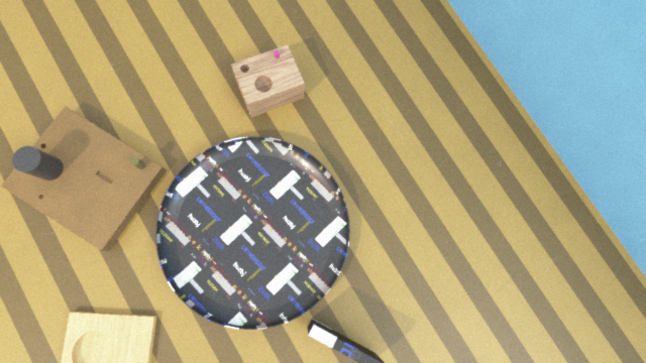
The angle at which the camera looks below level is 78°.
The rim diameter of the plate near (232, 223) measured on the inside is 20cm.
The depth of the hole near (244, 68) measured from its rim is 1cm.
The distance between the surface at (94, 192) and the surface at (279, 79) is 23cm.
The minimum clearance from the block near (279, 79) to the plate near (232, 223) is 3cm.
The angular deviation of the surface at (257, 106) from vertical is 1°.
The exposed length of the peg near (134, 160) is 2cm.
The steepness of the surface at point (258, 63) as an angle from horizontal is 0°.
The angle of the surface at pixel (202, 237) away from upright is 90°.
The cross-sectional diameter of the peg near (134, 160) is 1cm.
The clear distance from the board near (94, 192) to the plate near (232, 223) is 2cm.
